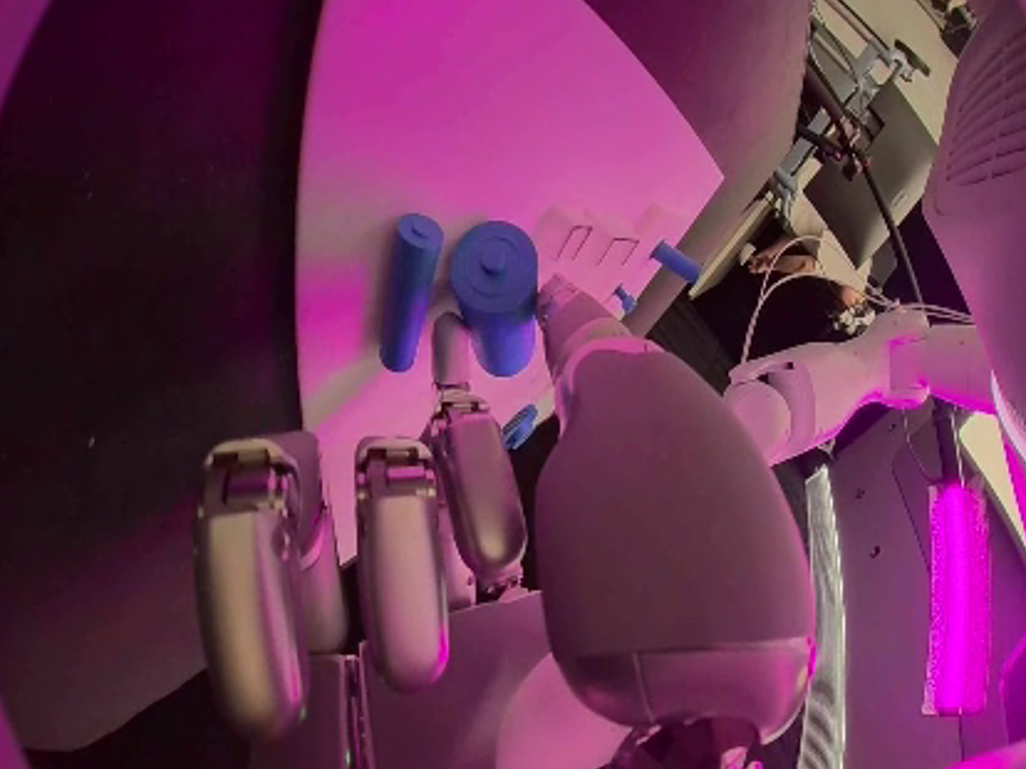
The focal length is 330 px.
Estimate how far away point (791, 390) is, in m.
0.333
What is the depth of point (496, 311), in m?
0.123
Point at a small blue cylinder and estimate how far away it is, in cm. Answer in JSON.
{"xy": [415, 241], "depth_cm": 8.8}
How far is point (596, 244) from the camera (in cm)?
16.6
